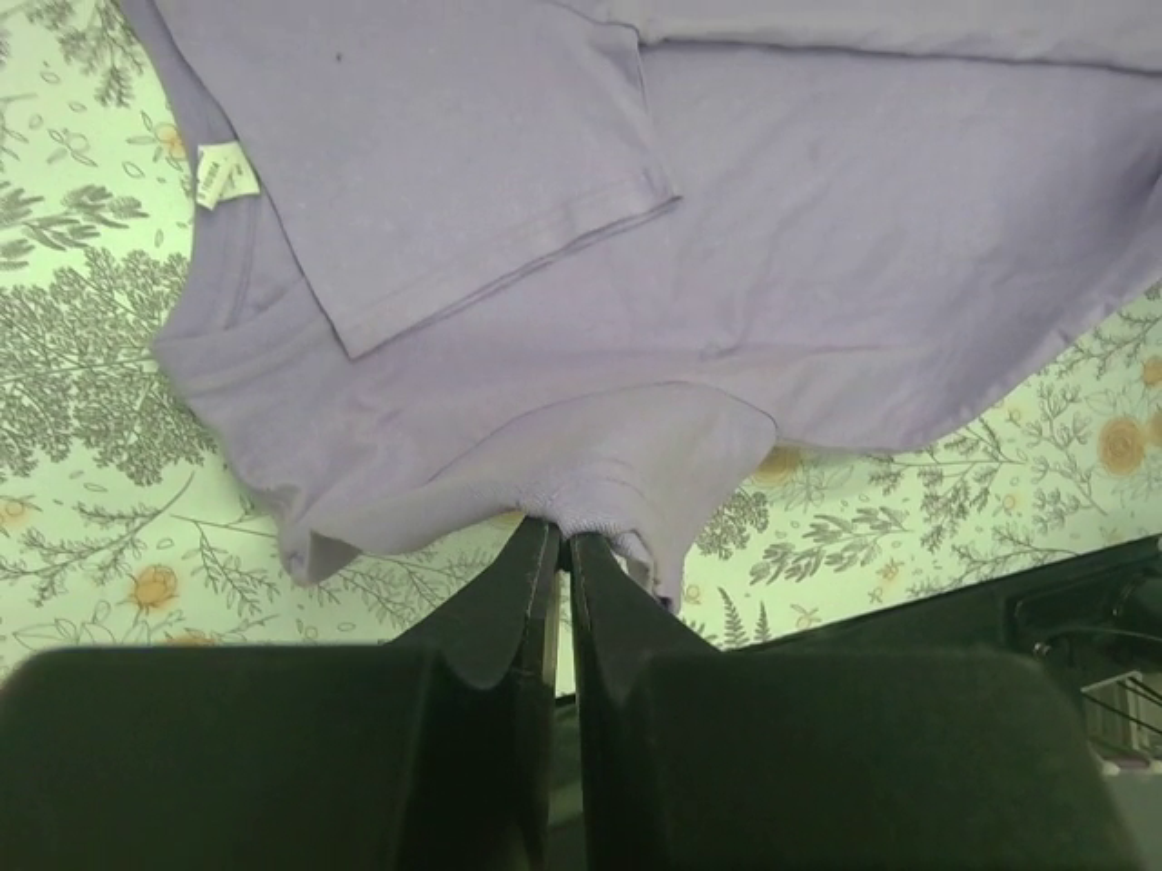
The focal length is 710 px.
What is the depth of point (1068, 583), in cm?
45.6
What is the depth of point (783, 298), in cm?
39.9
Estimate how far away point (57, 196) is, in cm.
31.1
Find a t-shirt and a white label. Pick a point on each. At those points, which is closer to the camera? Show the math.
T-shirt: at (727, 218), depth ~ 38.8 cm
White label: at (220, 175), depth ~ 32.0 cm
Comparison: 32.0 < 38.8
Answer: white label
